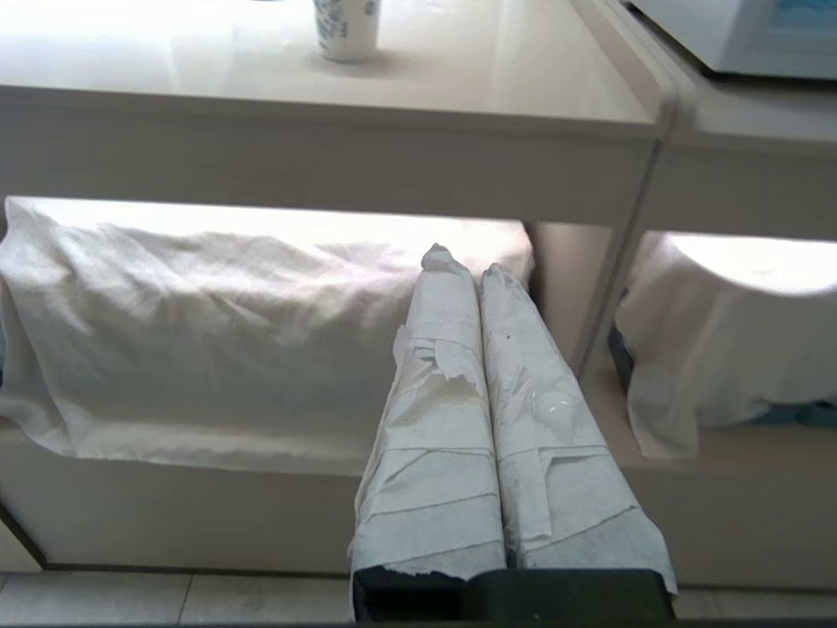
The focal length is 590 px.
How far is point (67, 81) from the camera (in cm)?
47.1
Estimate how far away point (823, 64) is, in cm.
54.8
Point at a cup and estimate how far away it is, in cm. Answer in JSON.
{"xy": [340, 43], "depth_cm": 53.1}
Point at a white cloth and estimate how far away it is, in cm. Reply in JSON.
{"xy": [204, 318], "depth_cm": 78.9}
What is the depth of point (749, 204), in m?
0.537
